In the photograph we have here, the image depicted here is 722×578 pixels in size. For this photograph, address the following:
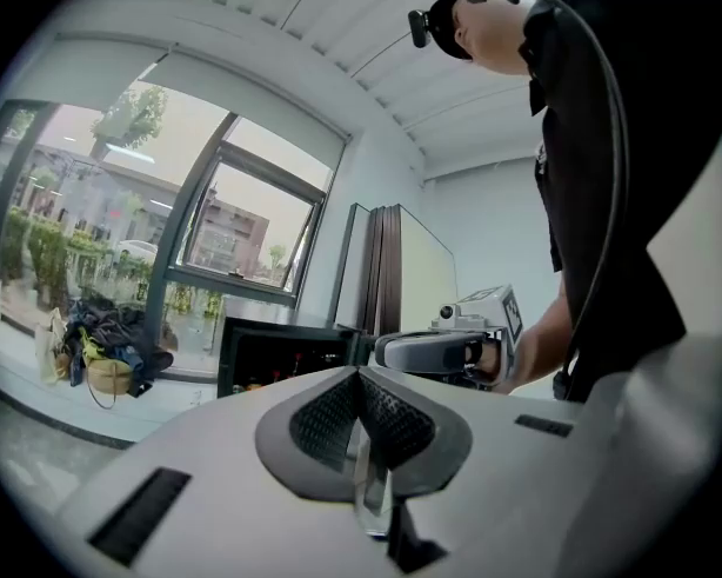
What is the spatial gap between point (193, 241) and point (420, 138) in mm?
2201

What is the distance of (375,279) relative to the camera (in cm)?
102.1

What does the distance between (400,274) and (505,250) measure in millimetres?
1107

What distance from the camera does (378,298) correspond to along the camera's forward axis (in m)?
0.978

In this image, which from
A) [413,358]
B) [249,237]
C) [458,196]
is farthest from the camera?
[458,196]

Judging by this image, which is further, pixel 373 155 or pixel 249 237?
pixel 373 155

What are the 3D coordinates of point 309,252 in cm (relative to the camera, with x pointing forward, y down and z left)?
(127.3, -27.2, 38.1)

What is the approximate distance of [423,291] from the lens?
1.047 meters

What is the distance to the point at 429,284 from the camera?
1118 millimetres

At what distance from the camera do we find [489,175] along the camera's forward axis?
1.381 metres

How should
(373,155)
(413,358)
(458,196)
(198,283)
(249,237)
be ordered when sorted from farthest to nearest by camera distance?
(458,196), (373,155), (249,237), (198,283), (413,358)

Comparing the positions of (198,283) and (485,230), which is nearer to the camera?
(198,283)

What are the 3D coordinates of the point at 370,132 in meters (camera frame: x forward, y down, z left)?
(1.247, -1.374, -0.096)

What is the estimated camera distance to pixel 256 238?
1119 mm

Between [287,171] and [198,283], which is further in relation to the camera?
[287,171]

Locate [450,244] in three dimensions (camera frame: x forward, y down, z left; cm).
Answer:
(159.8, -43.2, -87.8)

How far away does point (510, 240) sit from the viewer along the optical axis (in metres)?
1.224

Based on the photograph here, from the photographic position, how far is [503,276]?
1.238 metres

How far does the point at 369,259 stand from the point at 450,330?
926mm

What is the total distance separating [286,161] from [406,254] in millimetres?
1122

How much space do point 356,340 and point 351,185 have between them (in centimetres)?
111.8

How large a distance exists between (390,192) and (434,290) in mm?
948

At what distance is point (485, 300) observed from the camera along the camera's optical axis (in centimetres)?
18.0
